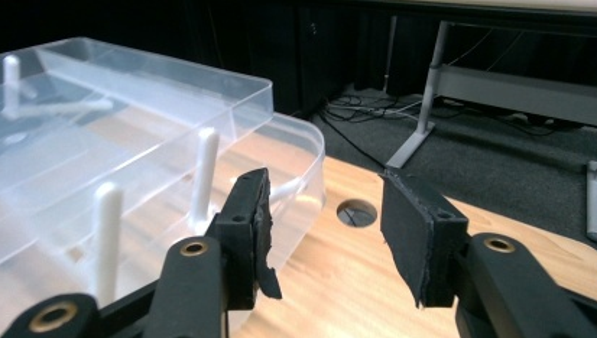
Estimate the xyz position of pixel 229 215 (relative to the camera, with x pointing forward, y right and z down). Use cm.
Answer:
(7.5, -1.7, 1.1)

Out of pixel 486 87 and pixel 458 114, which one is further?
pixel 458 114

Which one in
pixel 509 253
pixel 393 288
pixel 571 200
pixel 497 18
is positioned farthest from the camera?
pixel 571 200

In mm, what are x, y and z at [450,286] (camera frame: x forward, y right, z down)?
(73, 35, 28)

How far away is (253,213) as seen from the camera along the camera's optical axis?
77 millimetres

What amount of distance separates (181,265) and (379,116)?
75.33 inches

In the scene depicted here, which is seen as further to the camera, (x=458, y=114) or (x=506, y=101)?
(x=458, y=114)

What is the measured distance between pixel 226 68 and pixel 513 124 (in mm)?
1576

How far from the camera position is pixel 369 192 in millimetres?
418

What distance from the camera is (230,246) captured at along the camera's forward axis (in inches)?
2.87

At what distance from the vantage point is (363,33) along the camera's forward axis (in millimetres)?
1955

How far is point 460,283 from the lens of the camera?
0.069 meters

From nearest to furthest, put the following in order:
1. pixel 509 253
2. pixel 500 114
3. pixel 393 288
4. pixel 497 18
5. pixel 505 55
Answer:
1. pixel 509 253
2. pixel 393 288
3. pixel 497 18
4. pixel 505 55
5. pixel 500 114

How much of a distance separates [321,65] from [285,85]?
267 millimetres

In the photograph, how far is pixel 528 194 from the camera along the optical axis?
1303 mm

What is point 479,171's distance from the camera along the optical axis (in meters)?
1.439

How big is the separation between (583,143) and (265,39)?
5.424 ft

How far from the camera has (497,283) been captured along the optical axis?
55 millimetres

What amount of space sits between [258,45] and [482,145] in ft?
4.047

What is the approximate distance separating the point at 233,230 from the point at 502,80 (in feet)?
5.295

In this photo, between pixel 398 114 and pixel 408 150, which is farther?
pixel 398 114

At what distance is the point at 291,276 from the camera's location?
0.322m

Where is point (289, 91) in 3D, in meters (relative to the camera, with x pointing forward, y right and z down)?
(1.643, -0.045, -0.404)
